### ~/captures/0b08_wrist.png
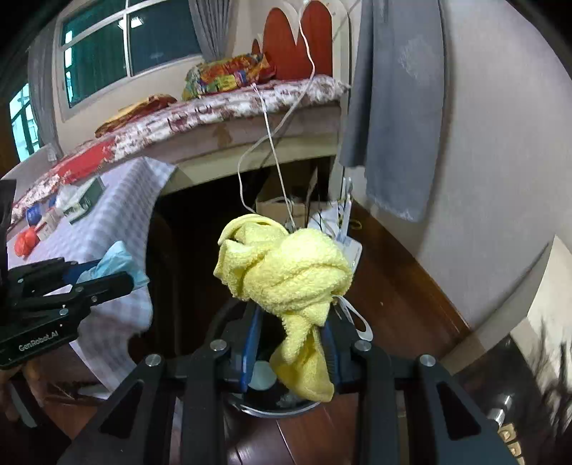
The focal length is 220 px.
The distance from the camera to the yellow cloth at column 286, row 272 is 9 cm.
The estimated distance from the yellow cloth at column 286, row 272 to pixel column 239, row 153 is 68 cm.
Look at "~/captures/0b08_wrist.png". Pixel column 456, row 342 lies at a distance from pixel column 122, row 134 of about 122 cm.
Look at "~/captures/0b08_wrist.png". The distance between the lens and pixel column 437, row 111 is 27 cm.
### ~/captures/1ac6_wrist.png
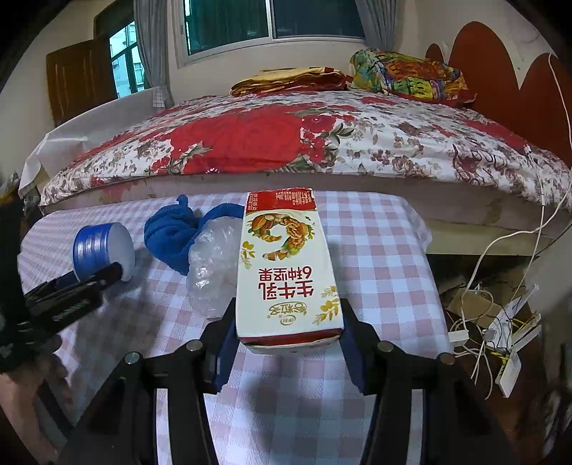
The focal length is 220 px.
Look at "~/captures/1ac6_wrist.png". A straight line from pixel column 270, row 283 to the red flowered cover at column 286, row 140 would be 26 cm long.
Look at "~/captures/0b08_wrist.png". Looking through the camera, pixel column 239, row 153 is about 67 cm away.
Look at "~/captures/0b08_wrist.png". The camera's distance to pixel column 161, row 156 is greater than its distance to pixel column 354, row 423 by 17 cm.
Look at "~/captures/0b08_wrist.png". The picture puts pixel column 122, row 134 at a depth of 48 cm.
